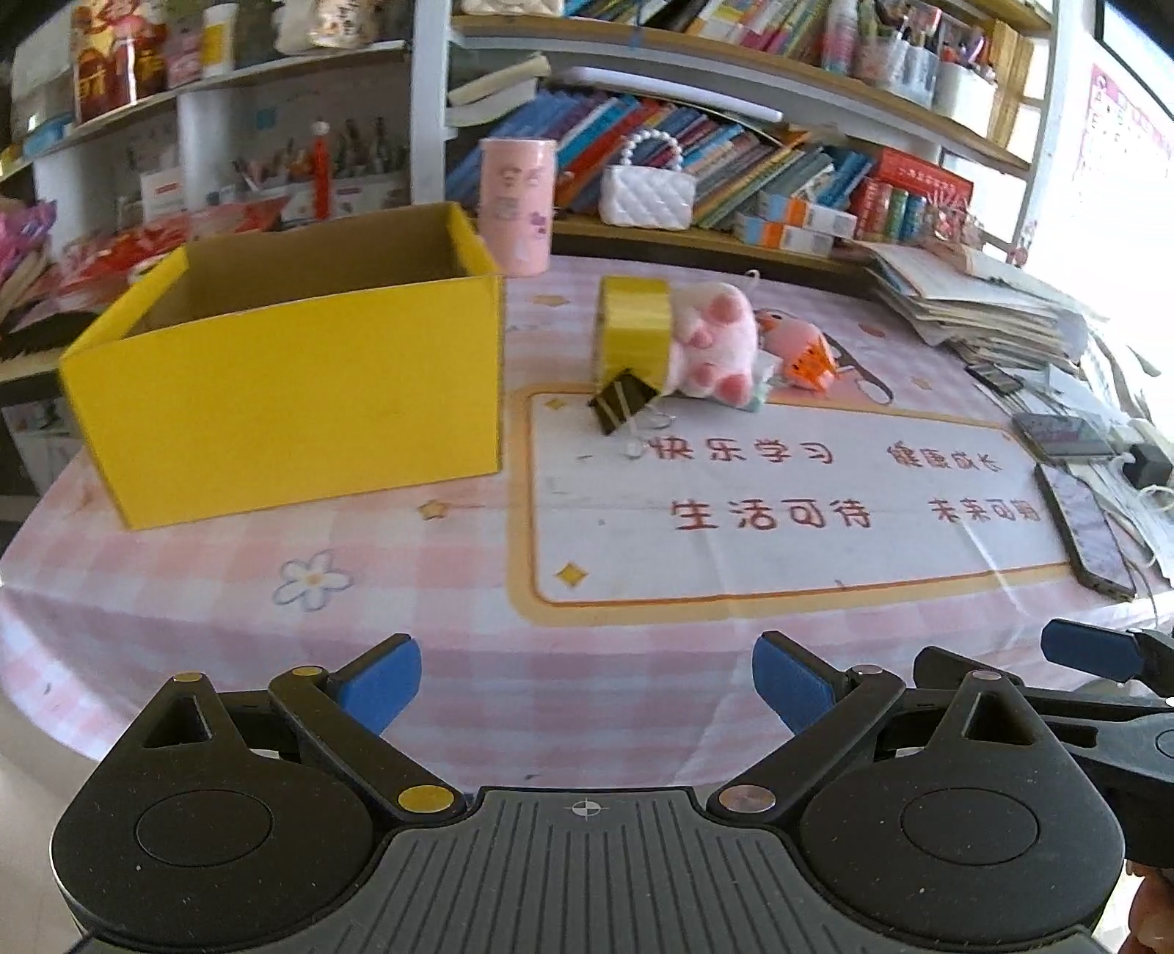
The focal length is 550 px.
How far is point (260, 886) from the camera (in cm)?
3.9
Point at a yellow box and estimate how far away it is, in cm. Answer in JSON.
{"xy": [332, 359], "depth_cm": 24.4}
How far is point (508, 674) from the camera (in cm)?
24.0
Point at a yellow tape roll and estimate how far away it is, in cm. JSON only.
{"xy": [633, 332], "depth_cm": 33.4}
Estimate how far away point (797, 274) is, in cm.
73.7
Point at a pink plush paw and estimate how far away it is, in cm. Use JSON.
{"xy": [735, 389], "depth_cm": 36.9}
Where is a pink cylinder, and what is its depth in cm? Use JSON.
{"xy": [515, 213], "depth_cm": 54.2}
